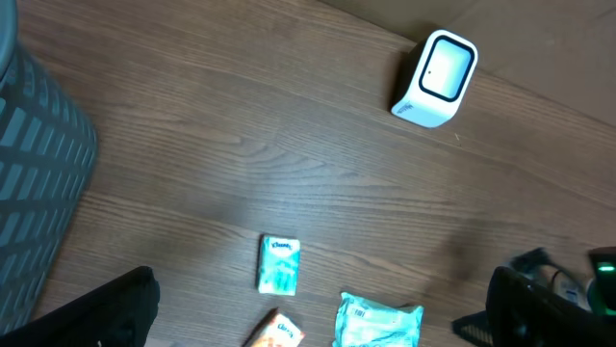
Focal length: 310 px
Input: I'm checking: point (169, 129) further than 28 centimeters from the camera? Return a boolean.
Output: true
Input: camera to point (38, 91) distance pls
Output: 22.3 centimeters
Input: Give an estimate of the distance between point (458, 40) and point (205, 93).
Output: 37.4 centimeters
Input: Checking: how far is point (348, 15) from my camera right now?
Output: 51.4 centimeters
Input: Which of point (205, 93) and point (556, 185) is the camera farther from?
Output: point (556, 185)
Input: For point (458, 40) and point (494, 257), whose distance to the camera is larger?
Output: point (494, 257)
